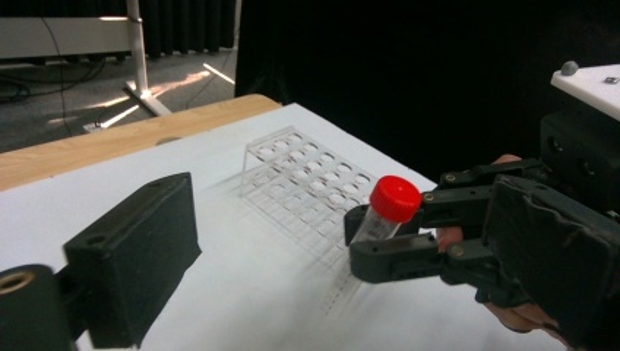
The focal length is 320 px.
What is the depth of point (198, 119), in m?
0.532
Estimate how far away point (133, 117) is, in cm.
151.5
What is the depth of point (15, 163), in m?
0.368
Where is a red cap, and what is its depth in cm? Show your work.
Pixel: (395, 195)
Edges: (376, 186), (414, 211)
Apparent size = √((414 − 376)² + (211 − 186)²) = 45 px
True size ≈ 1.9 cm
Depth = focal length × true size ÷ apparent size = 320 × 1.9 ÷ 45 = 13.5 cm
